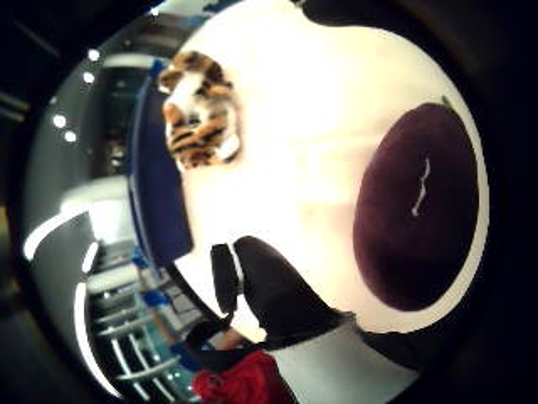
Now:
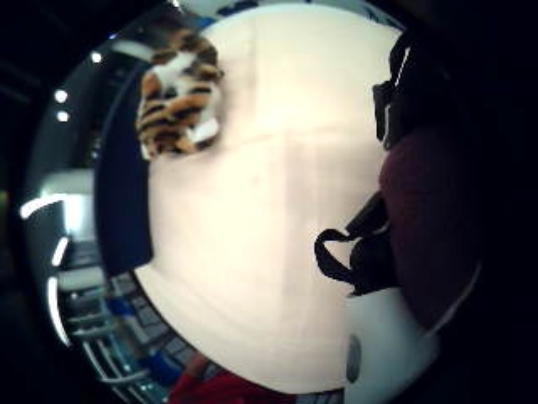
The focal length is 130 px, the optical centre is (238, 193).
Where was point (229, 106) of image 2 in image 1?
[243, 119]
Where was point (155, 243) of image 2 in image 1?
[194, 235]
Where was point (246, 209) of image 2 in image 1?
[269, 205]
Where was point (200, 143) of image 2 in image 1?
[228, 158]
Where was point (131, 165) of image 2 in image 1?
[166, 175]
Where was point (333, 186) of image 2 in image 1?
[336, 184]
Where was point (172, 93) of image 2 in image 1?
[194, 119]
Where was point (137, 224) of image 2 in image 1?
[178, 223]
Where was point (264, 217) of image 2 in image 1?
[283, 211]
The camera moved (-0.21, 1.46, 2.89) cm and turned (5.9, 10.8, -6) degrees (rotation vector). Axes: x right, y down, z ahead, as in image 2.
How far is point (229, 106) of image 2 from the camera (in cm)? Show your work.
Match in image 1: (243, 119)
Lens distortion: too large to triangulate
Depth ≈ 11.7 cm
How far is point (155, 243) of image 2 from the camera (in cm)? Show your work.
Match in image 1: (194, 235)
Lens distortion: too large to triangulate
Depth ≈ 18.2 cm
